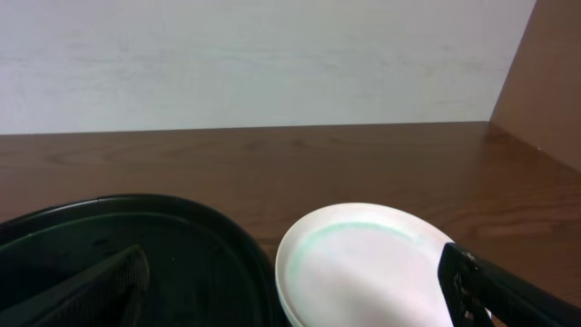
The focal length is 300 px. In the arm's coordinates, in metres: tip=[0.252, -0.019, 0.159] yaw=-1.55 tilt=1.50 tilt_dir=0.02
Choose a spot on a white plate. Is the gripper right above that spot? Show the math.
White plate: at (358, 255)
Going straight down, the gripper lands: below the image
Gap right in the image: about 0.075 m
Gap up in the image: about 0.165 m
Image right, in the arm's axes = (cos(yaw), sin(yaw)) = (cos(-1.55), sin(-1.55)) = (0.021, -1.000)
Image up, in the arm's axes = (-sin(yaw), cos(yaw)) = (1.000, 0.021)
Move = gap right * image right + gap up * image up = 0.075 * (0.021, -1.000) + 0.165 * (1.000, 0.021) = (0.167, -0.072) m
New position = tip + move = (0.252, -0.019) + (0.167, -0.072) = (0.419, -0.091) m
Distance to move = sqrt(0.167^2 + (-0.072)^2) = 0.182 m
Lined up (within 0.02 m)? 0.182 >= 0.02, so no
